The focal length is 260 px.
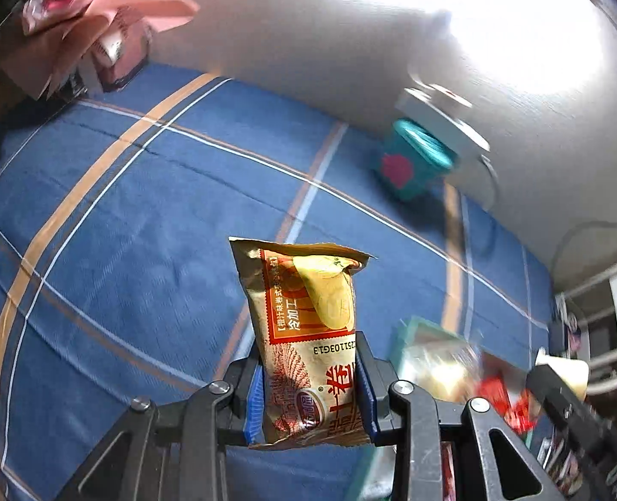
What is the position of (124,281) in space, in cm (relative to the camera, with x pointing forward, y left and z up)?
(20.2, 17.3, -2.6)

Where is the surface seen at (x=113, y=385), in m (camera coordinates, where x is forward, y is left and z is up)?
(0.163, 0.174, -0.116)

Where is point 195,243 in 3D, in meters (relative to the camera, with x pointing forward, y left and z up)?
(0.240, 0.109, 0.008)

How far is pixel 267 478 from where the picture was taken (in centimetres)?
17.4

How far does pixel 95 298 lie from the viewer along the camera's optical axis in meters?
0.186

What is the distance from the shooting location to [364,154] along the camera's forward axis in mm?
366

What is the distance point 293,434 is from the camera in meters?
0.082

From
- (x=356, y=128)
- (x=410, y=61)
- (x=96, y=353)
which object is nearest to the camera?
(x=96, y=353)

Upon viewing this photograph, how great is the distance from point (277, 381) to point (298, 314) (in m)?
0.026

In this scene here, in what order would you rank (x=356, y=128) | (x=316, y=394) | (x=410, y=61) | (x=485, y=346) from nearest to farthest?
(x=316, y=394) → (x=410, y=61) → (x=485, y=346) → (x=356, y=128)

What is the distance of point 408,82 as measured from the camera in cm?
29.0

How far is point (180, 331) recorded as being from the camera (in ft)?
0.674

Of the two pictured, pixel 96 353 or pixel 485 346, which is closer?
pixel 96 353

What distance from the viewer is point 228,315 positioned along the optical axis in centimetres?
22.6

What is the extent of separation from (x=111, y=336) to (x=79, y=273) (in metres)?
0.075

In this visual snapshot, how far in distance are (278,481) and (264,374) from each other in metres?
0.189

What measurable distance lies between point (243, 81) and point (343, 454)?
0.518 meters

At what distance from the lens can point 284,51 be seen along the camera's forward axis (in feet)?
0.983

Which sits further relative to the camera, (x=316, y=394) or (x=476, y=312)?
(x=476, y=312)

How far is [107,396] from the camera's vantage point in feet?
0.512

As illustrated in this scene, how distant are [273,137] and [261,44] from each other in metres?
0.158

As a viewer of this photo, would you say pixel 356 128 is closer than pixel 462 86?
No

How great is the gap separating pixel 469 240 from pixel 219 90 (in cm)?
46.1
